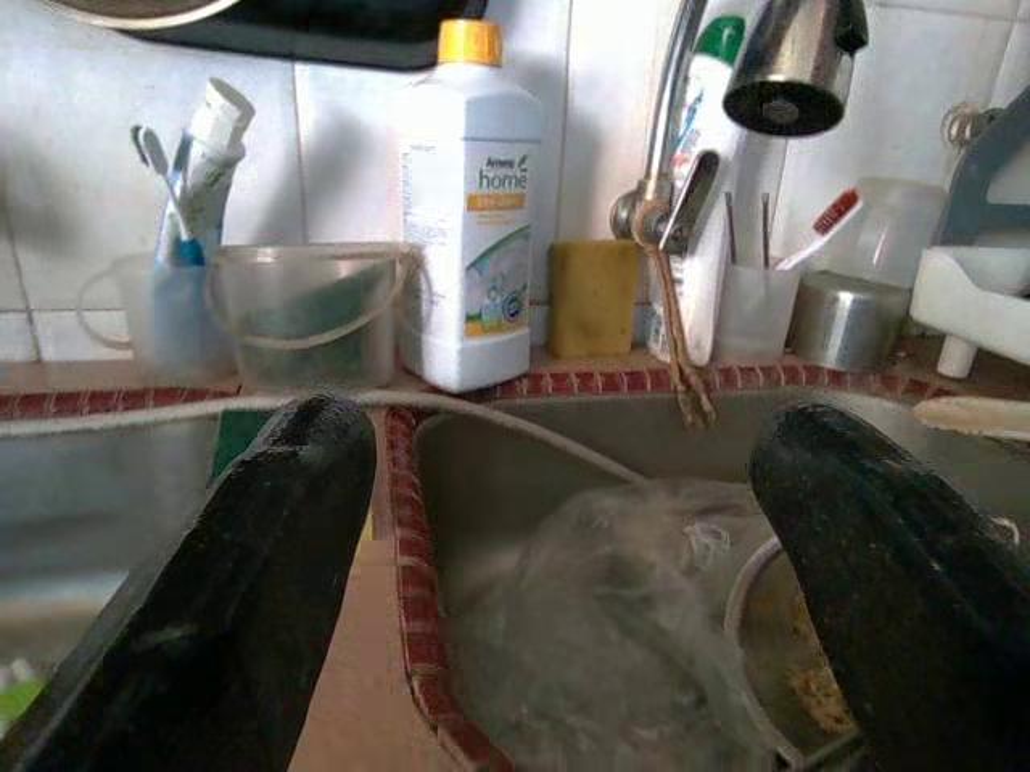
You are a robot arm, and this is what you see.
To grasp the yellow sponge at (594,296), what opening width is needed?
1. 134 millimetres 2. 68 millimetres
2

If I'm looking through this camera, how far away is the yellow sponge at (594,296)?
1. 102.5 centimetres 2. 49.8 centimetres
2

